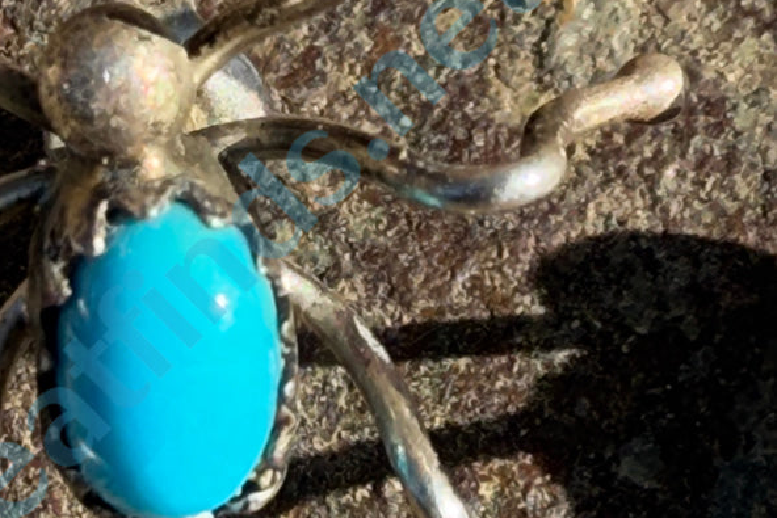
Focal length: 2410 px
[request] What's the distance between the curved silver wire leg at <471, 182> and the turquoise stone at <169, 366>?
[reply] 11 millimetres.
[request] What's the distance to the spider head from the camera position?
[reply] 74 millimetres.
